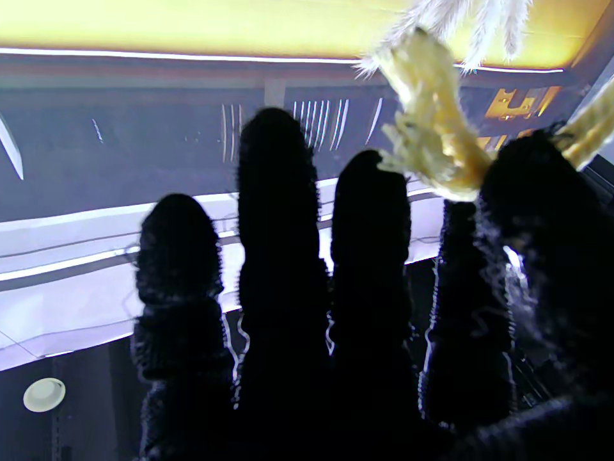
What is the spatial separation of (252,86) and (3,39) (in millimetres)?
246

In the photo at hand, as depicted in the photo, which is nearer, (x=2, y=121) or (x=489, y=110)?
(x=2, y=121)

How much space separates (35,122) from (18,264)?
0.19 metres

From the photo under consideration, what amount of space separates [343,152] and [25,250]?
0.48 metres

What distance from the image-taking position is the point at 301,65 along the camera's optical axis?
0.48 m

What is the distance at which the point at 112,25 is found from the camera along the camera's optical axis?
0.36 metres

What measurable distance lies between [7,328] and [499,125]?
934mm

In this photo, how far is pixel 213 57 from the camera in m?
0.42

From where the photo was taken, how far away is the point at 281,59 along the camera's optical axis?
1.504 ft

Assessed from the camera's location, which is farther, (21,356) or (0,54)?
(21,356)

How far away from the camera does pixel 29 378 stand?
1.79 meters

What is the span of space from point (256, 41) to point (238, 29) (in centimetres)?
2.5

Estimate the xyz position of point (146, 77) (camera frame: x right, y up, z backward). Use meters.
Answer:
(-0.181, 0.173, -0.408)

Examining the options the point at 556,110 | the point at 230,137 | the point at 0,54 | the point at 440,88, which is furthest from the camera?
the point at 556,110

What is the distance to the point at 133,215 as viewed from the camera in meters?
0.50

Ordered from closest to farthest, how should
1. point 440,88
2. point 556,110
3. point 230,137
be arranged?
point 440,88 → point 230,137 → point 556,110

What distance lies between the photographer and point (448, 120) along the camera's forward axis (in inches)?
3.78

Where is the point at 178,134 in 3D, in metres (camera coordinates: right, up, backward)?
(-0.166, 0.125, -0.468)

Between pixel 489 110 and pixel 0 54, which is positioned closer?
pixel 0 54

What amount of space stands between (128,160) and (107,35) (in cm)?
14.4

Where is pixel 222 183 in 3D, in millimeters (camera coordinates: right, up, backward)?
(-129, 72, -551)

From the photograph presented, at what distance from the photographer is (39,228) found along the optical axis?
0.45 metres

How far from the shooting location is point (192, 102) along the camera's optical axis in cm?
44.8
